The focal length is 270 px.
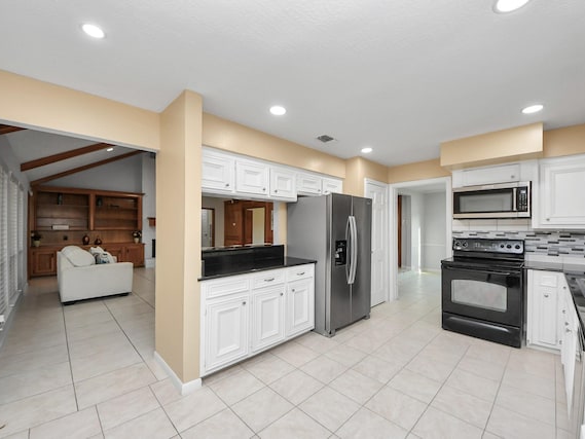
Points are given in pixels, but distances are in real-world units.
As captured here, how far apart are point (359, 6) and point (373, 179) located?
327 centimetres

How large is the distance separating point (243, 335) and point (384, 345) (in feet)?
5.14

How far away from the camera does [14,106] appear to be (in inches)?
78.5

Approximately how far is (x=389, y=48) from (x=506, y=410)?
105 inches

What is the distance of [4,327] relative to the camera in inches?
130

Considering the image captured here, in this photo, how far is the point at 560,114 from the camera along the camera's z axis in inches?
99.9

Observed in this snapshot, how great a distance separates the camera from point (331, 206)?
3.25 m

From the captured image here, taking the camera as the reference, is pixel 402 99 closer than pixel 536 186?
Yes

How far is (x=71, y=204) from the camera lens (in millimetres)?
7482

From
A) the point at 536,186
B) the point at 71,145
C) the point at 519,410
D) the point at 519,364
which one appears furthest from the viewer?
the point at 71,145

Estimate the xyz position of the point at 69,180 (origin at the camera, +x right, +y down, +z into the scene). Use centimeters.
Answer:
(-587, -104, 742)

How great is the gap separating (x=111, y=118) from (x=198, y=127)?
0.76m

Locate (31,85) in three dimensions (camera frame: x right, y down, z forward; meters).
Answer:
(-1.90, -0.98, 2.06)

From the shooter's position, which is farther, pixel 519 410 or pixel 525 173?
pixel 525 173

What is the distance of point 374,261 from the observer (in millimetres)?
4421

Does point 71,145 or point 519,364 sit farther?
point 71,145

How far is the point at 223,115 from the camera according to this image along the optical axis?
9.08ft

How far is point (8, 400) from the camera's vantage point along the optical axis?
2.13 meters

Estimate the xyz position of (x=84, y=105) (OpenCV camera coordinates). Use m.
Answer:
(-1.67, -0.92, 2.26)

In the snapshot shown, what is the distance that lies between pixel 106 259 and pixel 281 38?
5.16 m

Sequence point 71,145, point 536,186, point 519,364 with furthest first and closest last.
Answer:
point 71,145
point 536,186
point 519,364

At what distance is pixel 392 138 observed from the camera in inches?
132

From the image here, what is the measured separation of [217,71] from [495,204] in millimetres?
3404
